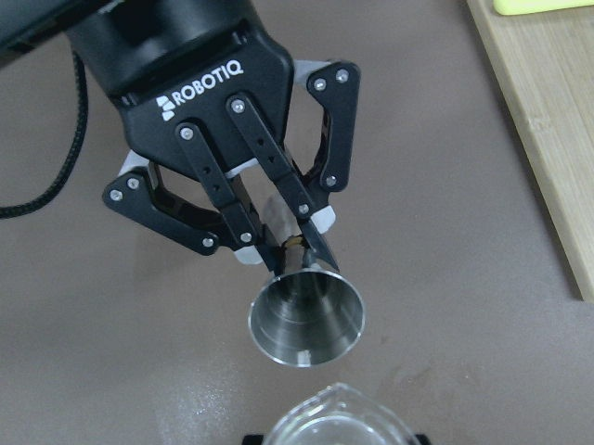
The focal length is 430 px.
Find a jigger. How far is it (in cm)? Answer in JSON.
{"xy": [306, 318], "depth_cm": 19.4}
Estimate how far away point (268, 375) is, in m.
0.338
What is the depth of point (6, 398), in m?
0.346
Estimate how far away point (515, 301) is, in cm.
33.5
